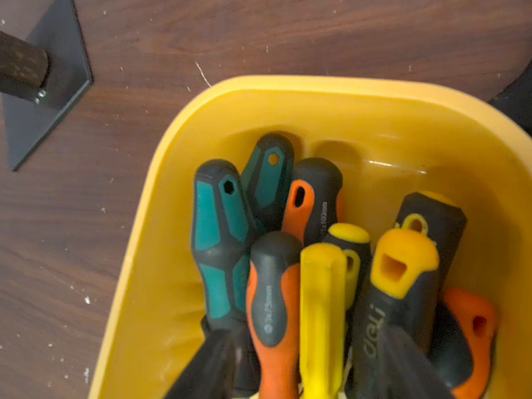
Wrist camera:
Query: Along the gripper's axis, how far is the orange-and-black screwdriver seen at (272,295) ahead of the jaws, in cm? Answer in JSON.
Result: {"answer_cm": 3.1}
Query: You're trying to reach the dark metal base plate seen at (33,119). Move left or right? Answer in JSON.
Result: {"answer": "left"}
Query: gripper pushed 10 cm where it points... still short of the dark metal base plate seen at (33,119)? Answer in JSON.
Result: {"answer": true}
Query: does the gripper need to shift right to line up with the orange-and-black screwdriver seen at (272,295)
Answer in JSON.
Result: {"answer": false}
